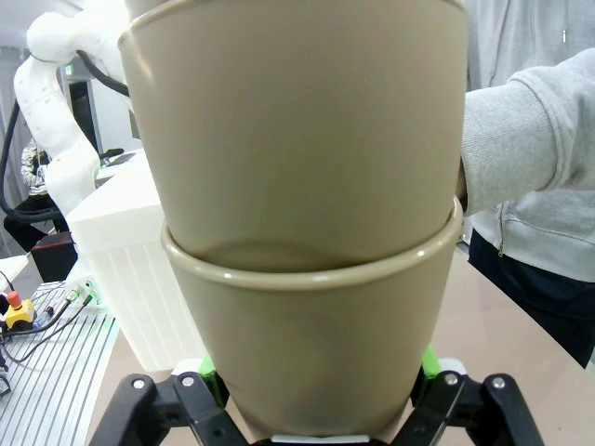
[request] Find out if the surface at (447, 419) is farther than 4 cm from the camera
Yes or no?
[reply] yes
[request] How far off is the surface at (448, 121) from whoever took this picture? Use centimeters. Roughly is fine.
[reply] 6 cm
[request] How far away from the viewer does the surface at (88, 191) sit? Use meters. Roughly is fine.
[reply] 0.67 m
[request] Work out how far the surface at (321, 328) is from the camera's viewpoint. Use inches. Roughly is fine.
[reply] 3 in
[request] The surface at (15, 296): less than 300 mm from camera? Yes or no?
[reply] no
